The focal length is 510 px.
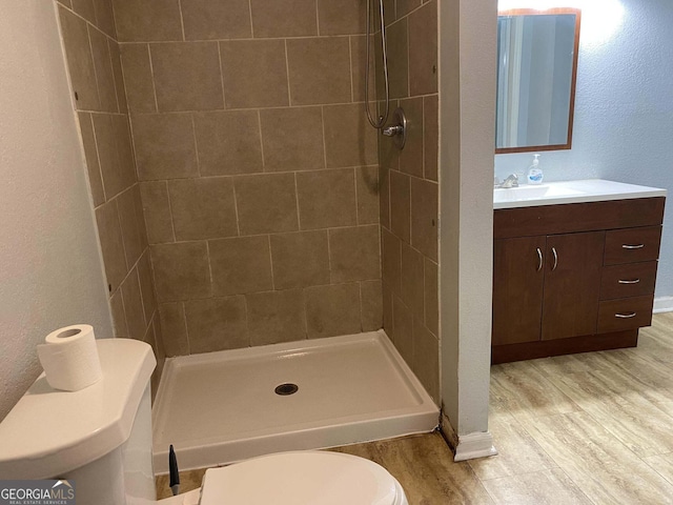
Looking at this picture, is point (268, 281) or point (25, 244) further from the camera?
point (268, 281)

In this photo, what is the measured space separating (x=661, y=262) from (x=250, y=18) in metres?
2.68

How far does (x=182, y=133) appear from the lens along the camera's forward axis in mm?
2336

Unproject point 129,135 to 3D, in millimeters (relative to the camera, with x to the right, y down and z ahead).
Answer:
(-921, -523, 2270)

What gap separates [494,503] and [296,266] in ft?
4.61

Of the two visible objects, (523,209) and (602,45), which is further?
(602,45)

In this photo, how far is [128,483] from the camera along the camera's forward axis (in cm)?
89

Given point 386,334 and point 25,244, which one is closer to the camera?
point 25,244

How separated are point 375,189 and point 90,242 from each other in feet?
4.68

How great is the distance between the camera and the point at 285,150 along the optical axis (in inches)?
96.3

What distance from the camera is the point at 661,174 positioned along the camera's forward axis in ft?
9.48

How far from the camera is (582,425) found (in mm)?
2025

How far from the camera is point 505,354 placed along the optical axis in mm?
2527

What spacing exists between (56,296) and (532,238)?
1.89 metres

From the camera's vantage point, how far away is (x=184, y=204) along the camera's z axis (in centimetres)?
242

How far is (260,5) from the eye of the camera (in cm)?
227

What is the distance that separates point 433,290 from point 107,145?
1320 mm

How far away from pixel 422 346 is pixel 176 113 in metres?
1.51

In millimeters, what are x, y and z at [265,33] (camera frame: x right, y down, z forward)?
(-321, -992, 2303)

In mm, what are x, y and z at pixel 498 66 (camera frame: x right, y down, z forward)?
(824, -941, 2580)

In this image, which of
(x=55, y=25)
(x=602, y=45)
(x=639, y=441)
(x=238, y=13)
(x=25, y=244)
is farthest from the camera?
(x=602, y=45)

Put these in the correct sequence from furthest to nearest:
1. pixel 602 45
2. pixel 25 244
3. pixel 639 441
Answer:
pixel 602 45, pixel 639 441, pixel 25 244

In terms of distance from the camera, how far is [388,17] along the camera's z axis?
2.16 metres
